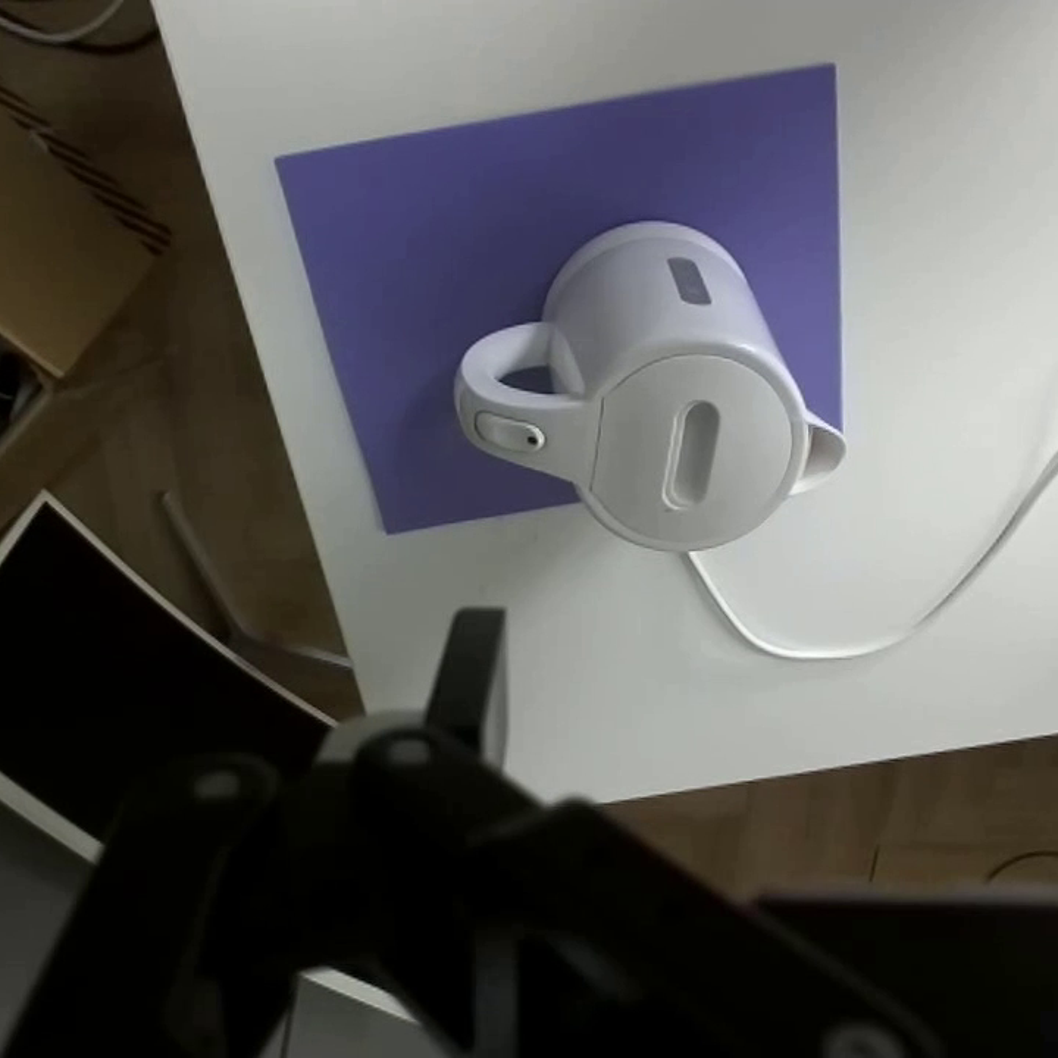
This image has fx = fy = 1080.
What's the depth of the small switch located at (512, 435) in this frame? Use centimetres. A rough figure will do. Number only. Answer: 53
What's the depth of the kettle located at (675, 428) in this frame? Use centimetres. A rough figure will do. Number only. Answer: 53
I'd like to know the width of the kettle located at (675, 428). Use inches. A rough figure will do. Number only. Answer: 5
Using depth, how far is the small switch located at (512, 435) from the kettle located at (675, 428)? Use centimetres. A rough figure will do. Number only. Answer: 8
